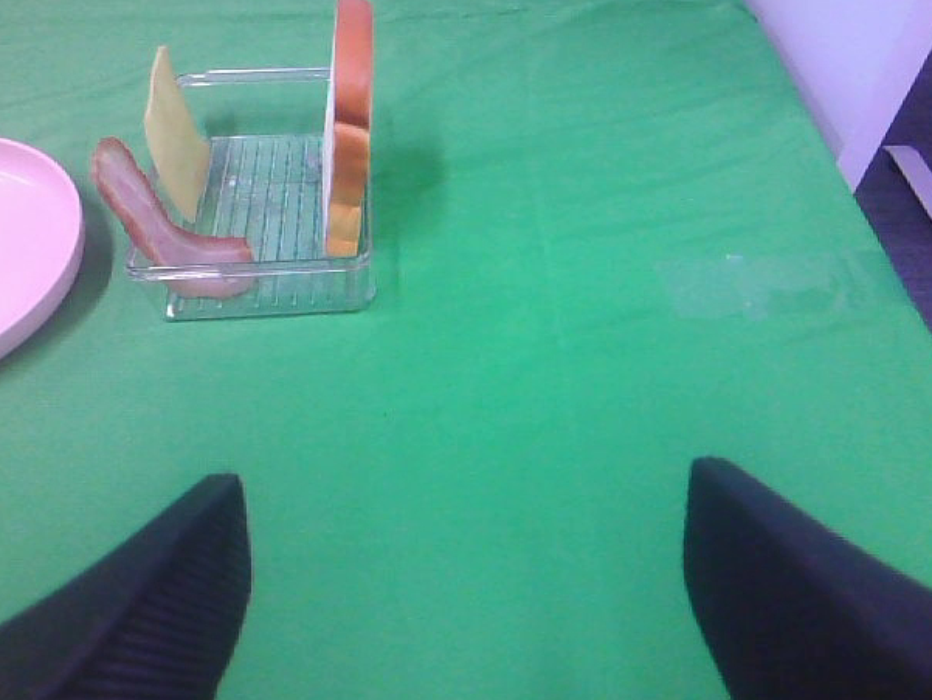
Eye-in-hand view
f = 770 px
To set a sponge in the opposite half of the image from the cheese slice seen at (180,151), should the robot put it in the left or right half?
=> right
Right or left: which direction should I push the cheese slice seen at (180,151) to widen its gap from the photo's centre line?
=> left
